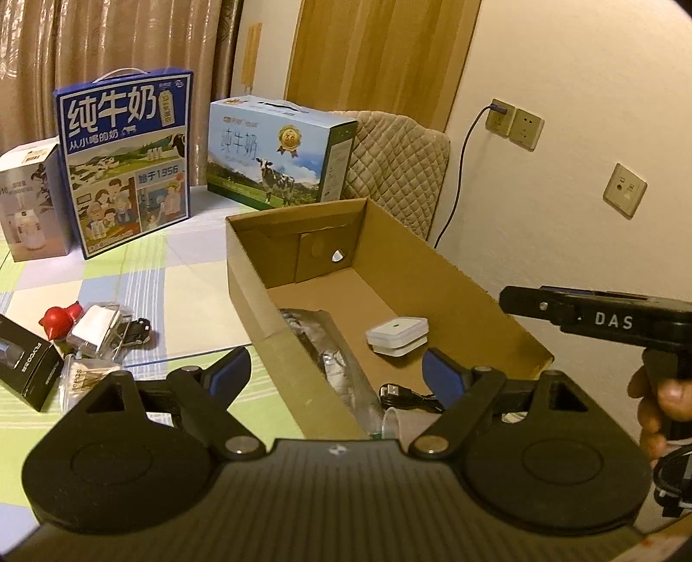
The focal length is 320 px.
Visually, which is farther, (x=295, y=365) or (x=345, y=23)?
(x=345, y=23)

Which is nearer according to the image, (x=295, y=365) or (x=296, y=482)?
(x=296, y=482)

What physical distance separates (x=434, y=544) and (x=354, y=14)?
31.65 inches

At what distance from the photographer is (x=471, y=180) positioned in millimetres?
830

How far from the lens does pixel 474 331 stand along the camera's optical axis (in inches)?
13.73

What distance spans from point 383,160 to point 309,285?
0.453 metres

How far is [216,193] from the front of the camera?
0.649 m

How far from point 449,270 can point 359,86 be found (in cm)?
54.9

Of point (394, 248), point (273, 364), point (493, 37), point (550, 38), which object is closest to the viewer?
point (273, 364)

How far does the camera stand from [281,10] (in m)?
0.596

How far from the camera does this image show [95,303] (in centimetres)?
34.6

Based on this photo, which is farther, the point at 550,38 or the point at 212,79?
the point at 212,79

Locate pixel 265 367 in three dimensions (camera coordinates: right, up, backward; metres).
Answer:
(-0.085, -0.106, -0.356)

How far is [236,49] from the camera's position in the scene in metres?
1.059

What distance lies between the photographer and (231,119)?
1.772 feet

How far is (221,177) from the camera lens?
0.623 metres

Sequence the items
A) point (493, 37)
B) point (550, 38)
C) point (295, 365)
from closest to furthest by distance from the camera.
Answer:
point (295, 365) → point (550, 38) → point (493, 37)

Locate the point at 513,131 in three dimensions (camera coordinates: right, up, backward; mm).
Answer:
(436, 361, -665)

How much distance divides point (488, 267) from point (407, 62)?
59.1 cm

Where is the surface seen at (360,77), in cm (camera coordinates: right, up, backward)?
(5.3, 46.9, -66.1)

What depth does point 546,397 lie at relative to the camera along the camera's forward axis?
7.0 cm

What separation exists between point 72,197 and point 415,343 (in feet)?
1.723

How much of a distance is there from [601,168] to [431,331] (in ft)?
1.750
